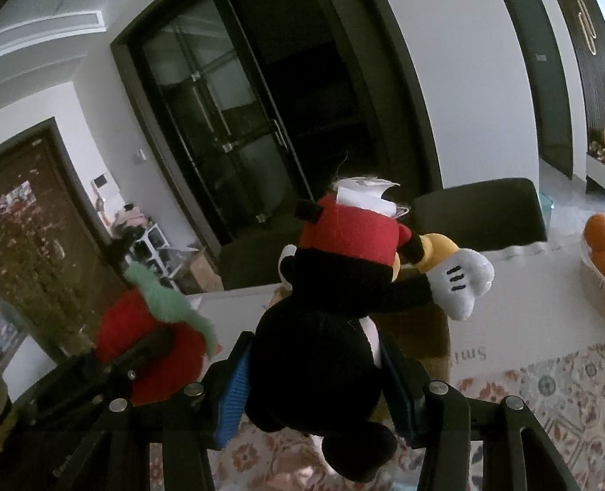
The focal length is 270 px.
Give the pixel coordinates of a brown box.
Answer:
[425,337]

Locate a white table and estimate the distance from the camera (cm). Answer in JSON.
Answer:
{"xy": [530, 328], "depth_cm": 30.6}

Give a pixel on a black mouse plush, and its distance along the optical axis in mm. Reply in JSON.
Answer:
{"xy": [315, 359], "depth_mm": 87}

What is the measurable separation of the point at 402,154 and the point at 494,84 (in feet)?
2.19

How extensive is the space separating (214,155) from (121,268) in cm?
112.4

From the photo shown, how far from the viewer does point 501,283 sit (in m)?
0.41

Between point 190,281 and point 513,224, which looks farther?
point 190,281

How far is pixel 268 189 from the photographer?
5.334ft

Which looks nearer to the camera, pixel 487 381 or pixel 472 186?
pixel 487 381

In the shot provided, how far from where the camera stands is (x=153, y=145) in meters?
1.46

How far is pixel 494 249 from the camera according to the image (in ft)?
1.72

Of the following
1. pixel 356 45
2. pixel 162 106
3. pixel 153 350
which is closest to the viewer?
pixel 153 350

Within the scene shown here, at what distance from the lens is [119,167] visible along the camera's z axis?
63.43 inches

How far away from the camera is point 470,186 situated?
55.2 cm

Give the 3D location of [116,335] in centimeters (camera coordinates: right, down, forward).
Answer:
(-10.8, 4.9, 12.3)

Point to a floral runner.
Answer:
[596,403]

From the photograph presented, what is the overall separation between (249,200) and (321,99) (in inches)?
30.41

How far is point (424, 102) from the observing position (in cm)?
101.2

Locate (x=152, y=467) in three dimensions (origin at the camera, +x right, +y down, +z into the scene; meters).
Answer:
(-0.297, 0.411, 0.324)

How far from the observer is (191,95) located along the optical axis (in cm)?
136.5

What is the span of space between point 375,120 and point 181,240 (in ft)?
5.01
